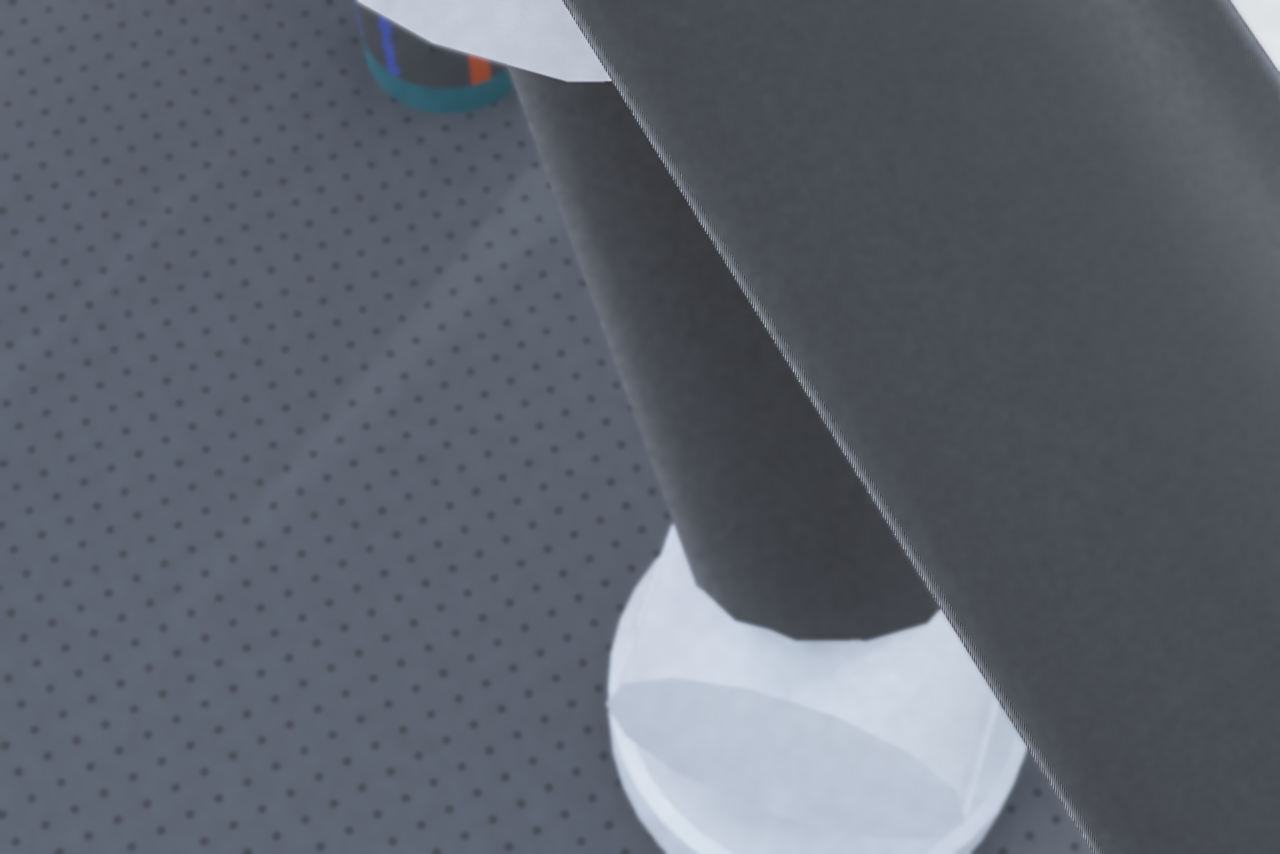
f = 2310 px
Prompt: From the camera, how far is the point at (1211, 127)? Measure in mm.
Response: 260 mm

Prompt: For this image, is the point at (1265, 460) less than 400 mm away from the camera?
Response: yes

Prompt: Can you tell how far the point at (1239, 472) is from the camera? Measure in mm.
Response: 250 mm

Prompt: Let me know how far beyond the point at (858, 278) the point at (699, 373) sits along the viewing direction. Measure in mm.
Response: 162 mm

